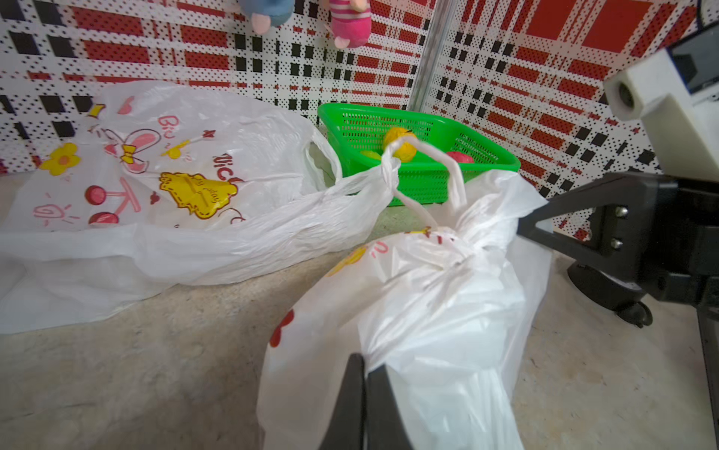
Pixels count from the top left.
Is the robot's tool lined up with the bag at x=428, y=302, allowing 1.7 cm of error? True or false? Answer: False
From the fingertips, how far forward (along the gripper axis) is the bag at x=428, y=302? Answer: Roughly 15 mm.
